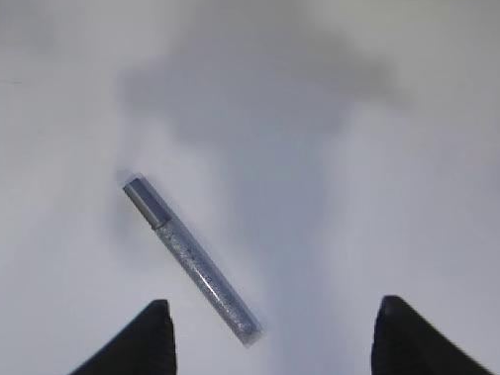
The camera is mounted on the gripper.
**Question:** Please estimate the real-world length of the silver glitter glue tube at pixel column 191, row 261, taking its longest visible dimension.
Options: 9 cm | 13 cm
**Answer:** 13 cm

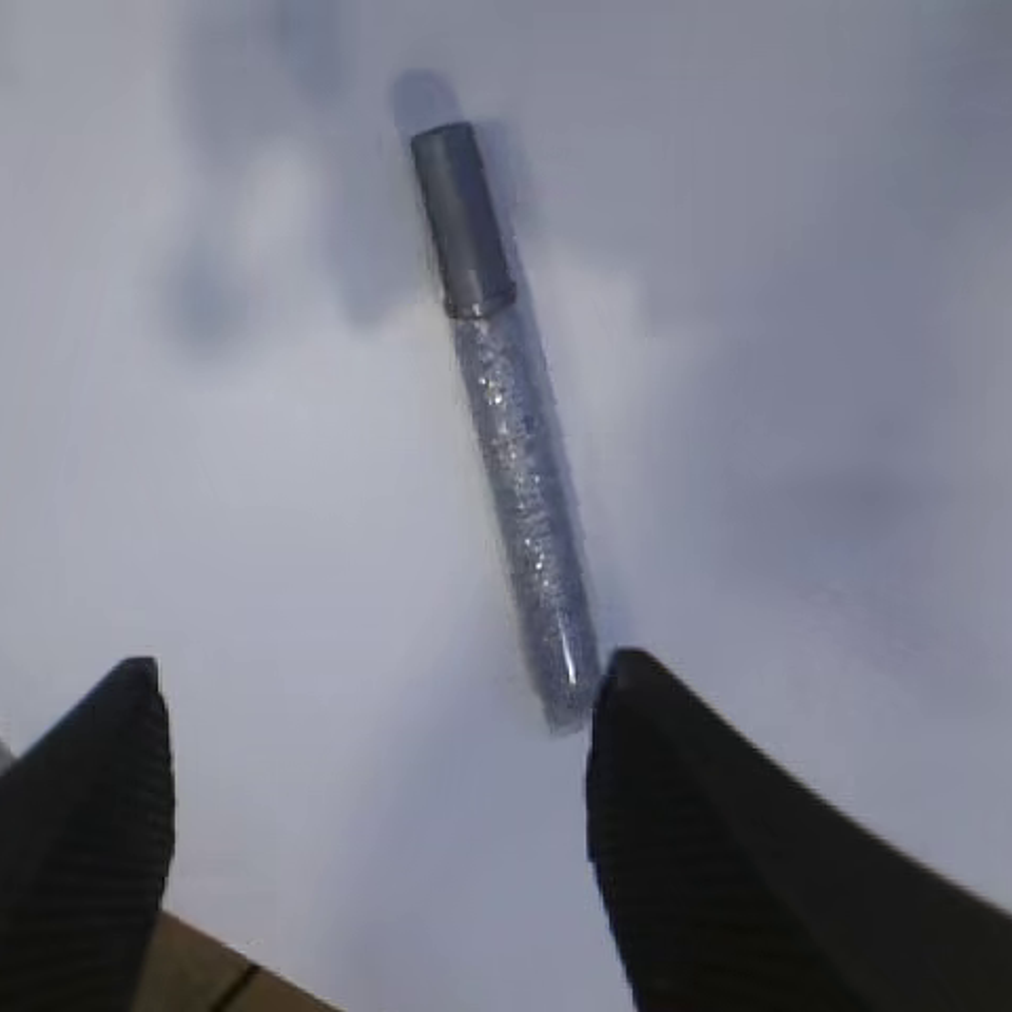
**Question:** Please estimate the real-world length of the silver pen at pixel column 509, row 403, taking its longest visible dimension.
Options: 13 cm | 8 cm | 3 cm | 5 cm
**Answer:** 13 cm

